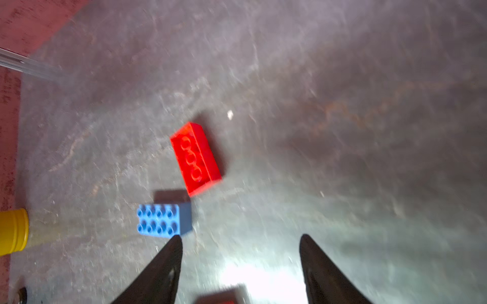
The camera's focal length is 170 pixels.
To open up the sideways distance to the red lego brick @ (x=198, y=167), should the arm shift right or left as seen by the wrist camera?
right

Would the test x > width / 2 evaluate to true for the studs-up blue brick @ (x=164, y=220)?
no

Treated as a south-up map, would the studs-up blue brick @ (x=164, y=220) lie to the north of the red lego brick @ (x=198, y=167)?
yes

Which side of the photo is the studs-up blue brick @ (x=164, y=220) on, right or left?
left

